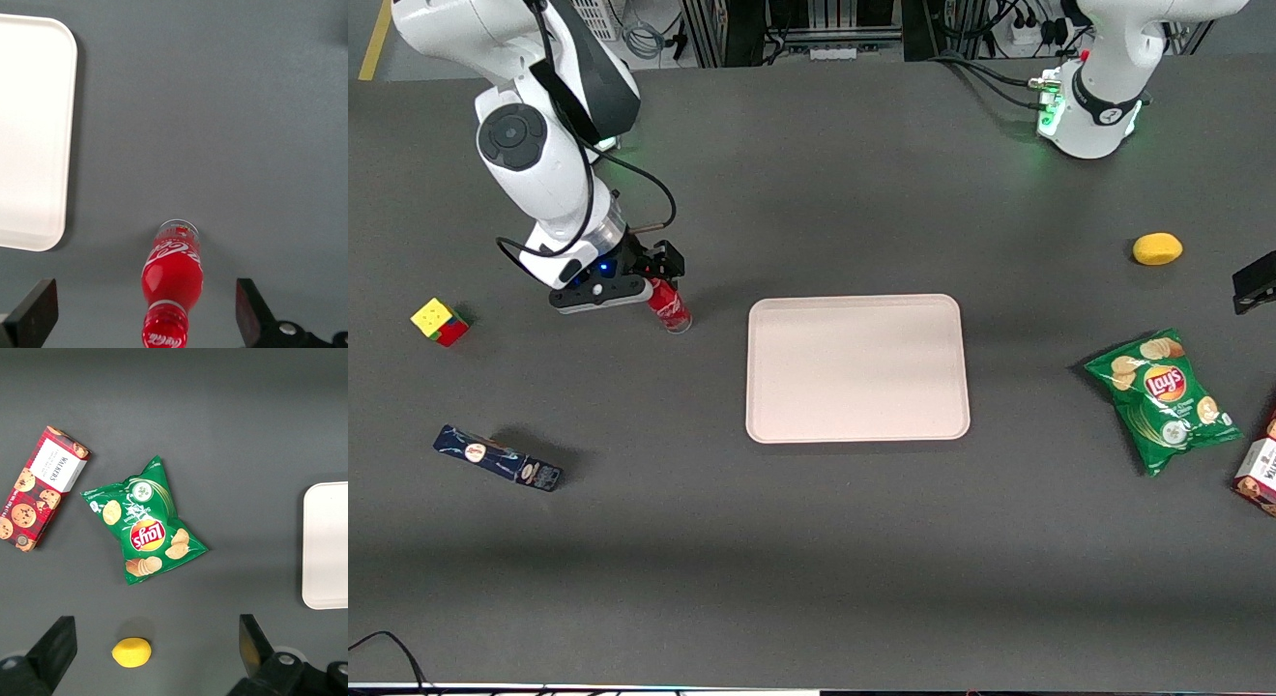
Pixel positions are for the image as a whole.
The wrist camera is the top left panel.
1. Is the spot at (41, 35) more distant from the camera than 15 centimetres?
yes
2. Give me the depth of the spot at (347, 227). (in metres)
0.358 metres
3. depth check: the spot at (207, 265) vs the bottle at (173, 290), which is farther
the spot at (207, 265)
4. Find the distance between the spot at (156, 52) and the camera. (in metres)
0.344 metres
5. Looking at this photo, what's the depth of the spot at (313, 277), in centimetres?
36.6 centimetres
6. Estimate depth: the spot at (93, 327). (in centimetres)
38.1 centimetres
